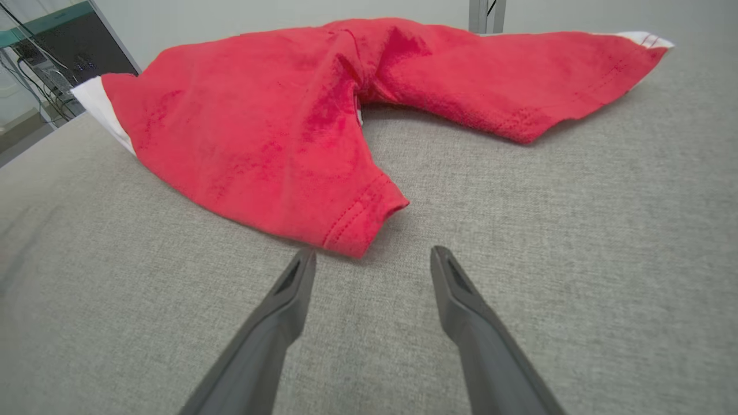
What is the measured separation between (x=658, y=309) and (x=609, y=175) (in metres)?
0.067

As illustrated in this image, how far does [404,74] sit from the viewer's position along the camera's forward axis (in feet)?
0.585

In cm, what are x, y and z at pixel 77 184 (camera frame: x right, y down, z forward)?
(-25.4, -4.0, 23.9)

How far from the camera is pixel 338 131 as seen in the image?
0.490 feet

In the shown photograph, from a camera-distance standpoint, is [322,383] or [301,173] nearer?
[322,383]

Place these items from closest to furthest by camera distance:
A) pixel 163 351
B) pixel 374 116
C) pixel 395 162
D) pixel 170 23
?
pixel 163 351
pixel 395 162
pixel 374 116
pixel 170 23

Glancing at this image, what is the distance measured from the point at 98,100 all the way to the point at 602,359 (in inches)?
12.80

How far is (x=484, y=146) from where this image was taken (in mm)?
161

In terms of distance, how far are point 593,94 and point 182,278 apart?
0.251 meters

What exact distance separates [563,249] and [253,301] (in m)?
0.137

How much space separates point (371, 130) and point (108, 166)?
24.0 centimetres

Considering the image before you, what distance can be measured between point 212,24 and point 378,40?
759 mm

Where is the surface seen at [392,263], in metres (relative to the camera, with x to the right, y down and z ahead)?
(0.011, 0.015, 0.128)

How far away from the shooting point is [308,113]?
5.86 inches

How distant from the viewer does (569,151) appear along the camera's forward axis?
0.147 metres

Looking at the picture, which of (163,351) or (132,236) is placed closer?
(163,351)

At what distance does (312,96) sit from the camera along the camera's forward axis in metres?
0.152

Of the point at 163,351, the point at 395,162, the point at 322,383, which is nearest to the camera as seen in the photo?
the point at 322,383

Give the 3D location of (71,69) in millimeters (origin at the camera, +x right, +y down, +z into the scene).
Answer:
(-1345, -729, 1212)

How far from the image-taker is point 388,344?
110 millimetres

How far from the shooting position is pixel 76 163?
26.9 centimetres

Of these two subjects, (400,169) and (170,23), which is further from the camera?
(170,23)

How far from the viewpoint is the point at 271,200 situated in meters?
0.151
